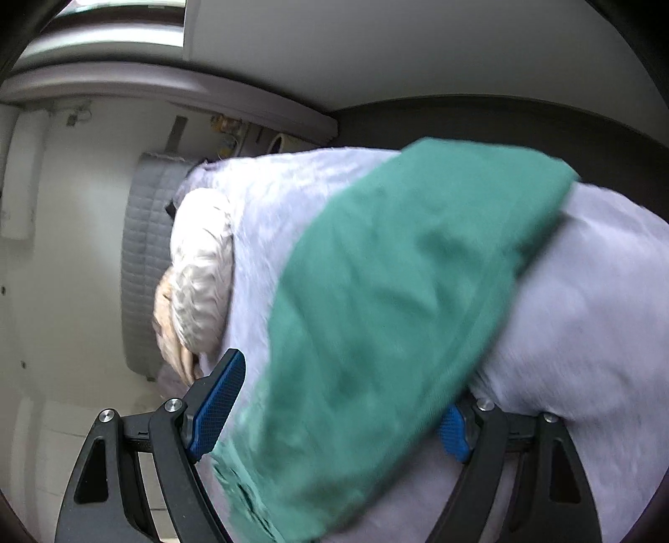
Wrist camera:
Of the point at <449, 296> and the point at <167, 111>, the one nearer the lens is the point at <449, 296>.
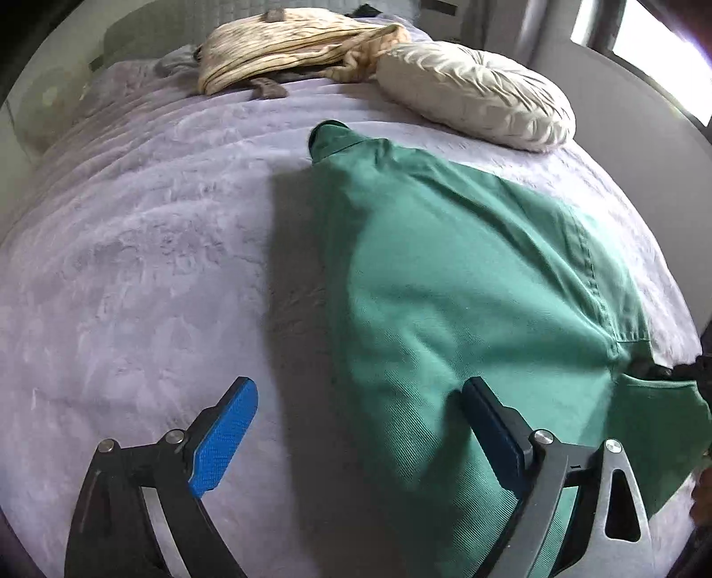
Of the point at <433, 77> and the point at <320, 528>, the one nearer the lens is the point at <320, 528>.
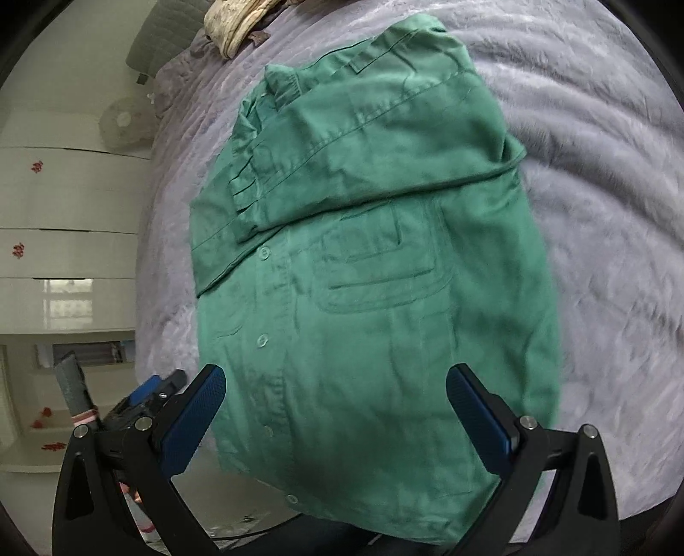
Of the point at <235, 95> and the point at <388, 333>, the one nearer the lens is the point at <388, 333>.
